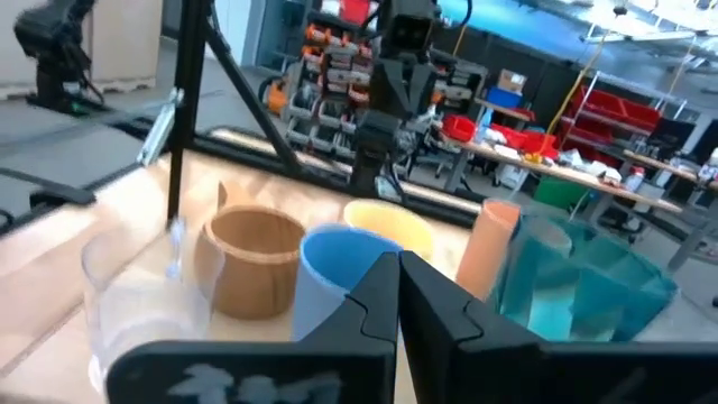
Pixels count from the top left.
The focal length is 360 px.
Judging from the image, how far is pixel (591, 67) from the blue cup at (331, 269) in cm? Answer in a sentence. The estimated distance from the blue cup at (331, 269) to pixel (591, 67) is 495.5 cm.
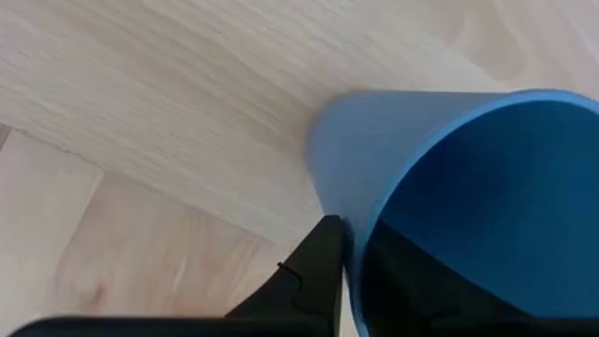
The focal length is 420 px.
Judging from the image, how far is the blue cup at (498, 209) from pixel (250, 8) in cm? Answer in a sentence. The estimated distance from pixel (250, 8) to the blue cup at (498, 209) is 12.7 cm.
